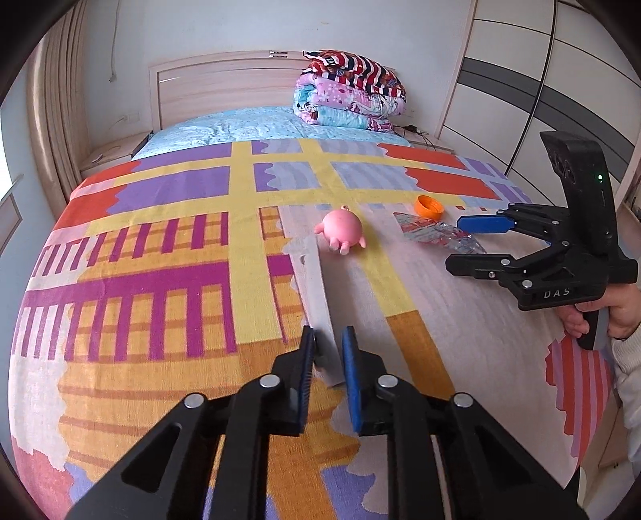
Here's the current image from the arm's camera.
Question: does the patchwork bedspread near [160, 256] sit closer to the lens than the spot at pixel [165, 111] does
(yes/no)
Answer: Yes.

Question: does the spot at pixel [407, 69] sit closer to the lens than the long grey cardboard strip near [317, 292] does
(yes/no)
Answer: No.

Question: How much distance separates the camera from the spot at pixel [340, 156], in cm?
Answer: 28.4 centimetres.

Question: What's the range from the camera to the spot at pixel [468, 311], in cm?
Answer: 15.9 centimetres.

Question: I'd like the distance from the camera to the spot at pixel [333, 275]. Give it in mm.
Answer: 161 millimetres.

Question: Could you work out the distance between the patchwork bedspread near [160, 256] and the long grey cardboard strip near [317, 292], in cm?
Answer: 11.6 centimetres.

